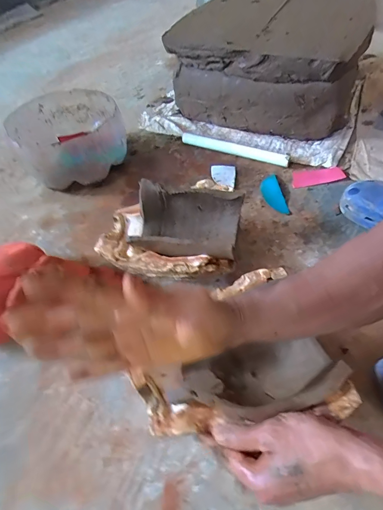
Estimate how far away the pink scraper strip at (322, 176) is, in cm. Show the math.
Edges: (292, 180), (345, 174)
True size ≈ 11.5 cm
Apparent size = sqrt((345 - 292)^2 + (180 - 174)^2) = 53 px
Focal length ≈ 300 px
Depth = focal length * true size / apparent size = 300 * 11.5 / 53 = 65.1 cm
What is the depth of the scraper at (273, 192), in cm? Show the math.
Edges: (271, 175), (287, 215)
True size ≈ 8.9 cm
Apparent size = sqrt((287 - 271)^2 + (215 - 175)^2) = 43 px
Depth = focal length * true size / apparent size = 300 * 8.9 / 43 = 62.1 cm
